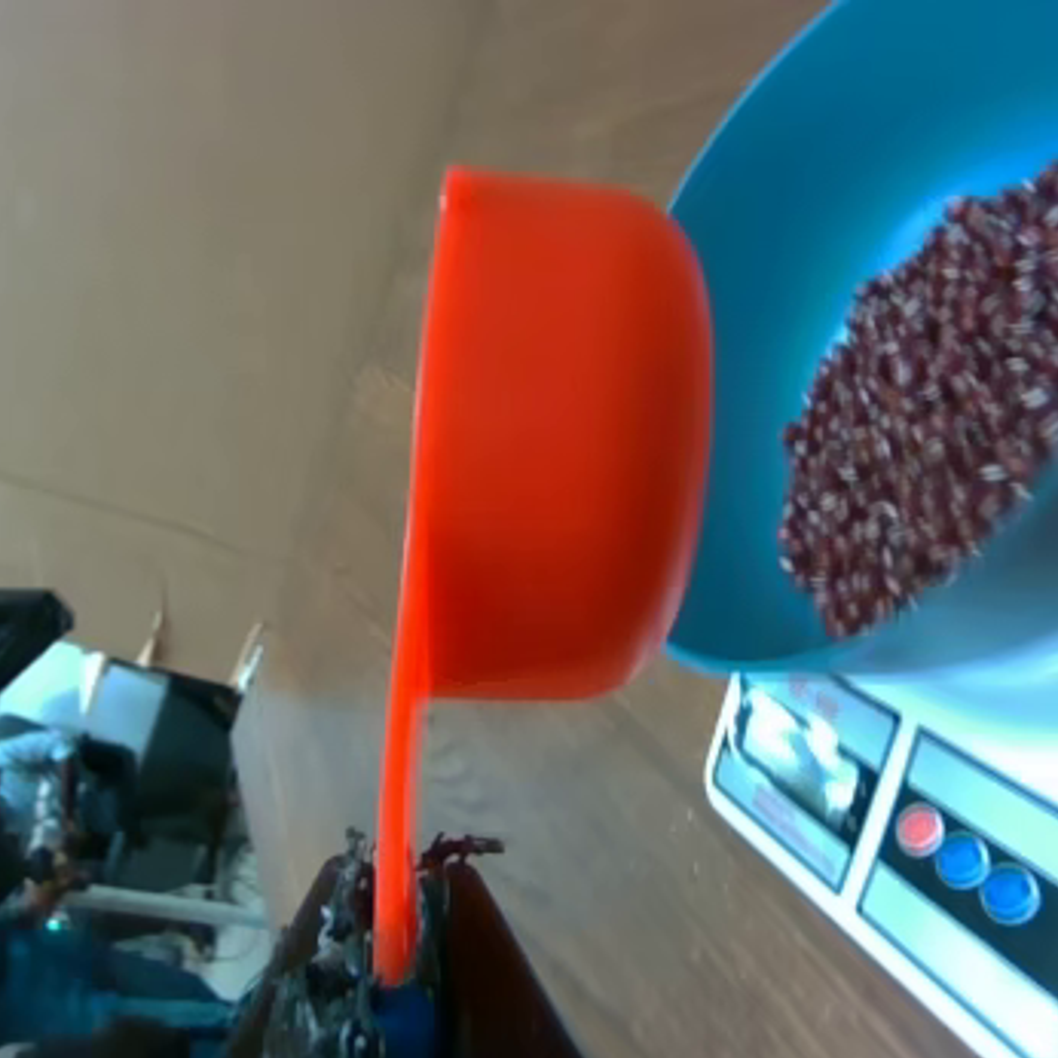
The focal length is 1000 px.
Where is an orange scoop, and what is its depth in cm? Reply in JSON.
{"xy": [567, 356], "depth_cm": 9.9}
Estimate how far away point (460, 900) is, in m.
0.081
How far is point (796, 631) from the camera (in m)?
0.250
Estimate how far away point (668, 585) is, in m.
0.105
